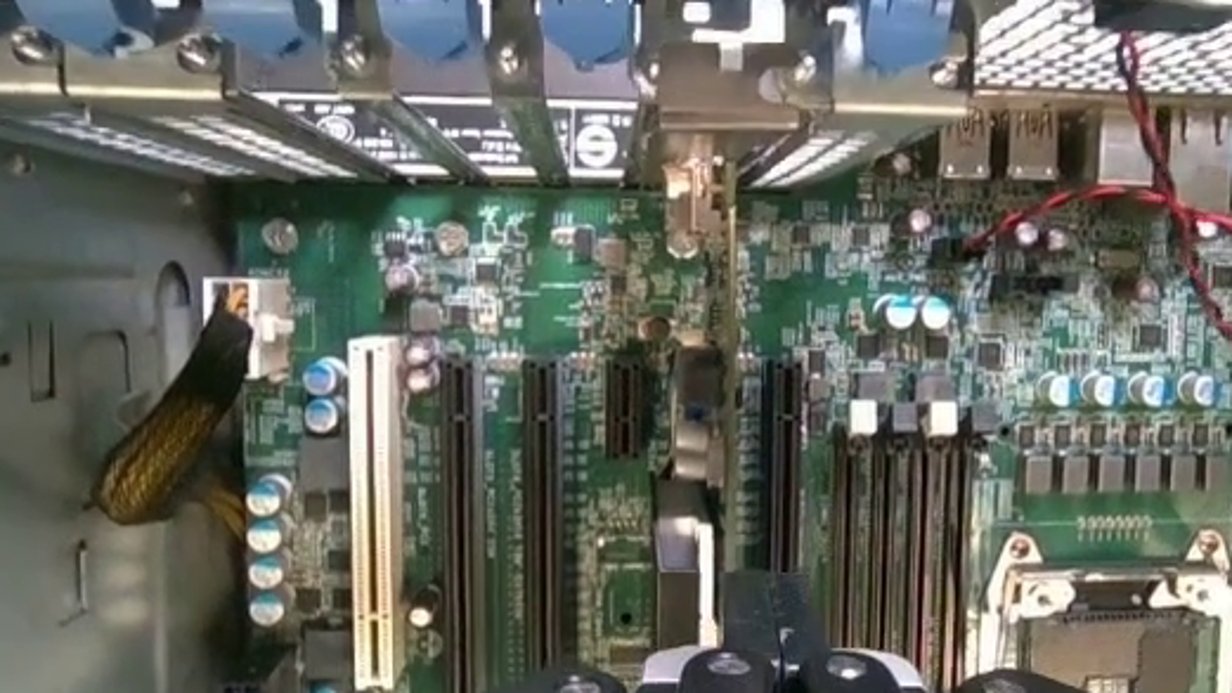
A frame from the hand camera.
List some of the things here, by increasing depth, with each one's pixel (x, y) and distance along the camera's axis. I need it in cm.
yellow and black wire: [145, 474], 16.6 cm
white expansion slot: [374, 396], 22.5 cm
black memory slot: [540, 379], 23.3 cm
black memory slot: [781, 379], 23.7 cm
black memory slot: [845, 493], 24.7 cm

